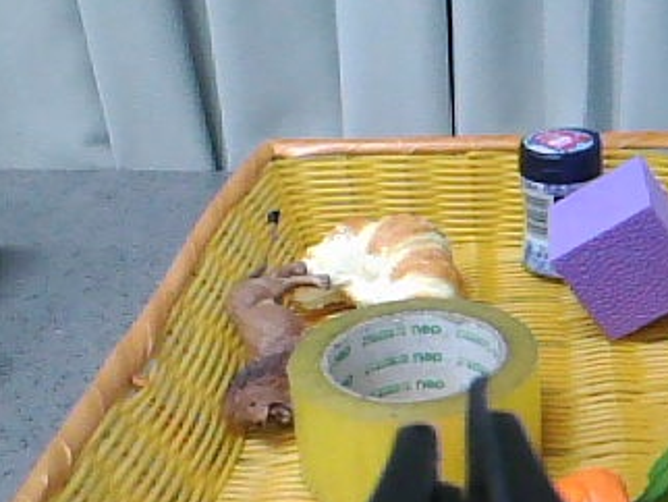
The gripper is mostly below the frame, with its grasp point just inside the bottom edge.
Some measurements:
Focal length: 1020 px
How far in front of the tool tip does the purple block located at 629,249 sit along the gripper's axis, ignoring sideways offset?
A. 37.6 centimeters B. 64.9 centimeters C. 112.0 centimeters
A

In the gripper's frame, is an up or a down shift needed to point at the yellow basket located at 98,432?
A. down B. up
A

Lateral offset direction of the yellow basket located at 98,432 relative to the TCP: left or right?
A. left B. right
A

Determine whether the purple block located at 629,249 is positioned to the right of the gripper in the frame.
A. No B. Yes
B

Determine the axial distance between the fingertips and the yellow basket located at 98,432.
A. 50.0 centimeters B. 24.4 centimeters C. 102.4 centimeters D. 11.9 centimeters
B

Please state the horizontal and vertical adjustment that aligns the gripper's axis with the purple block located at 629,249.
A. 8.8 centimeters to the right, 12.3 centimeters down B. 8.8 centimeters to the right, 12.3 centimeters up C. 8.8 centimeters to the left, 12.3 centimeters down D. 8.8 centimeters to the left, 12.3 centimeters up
A

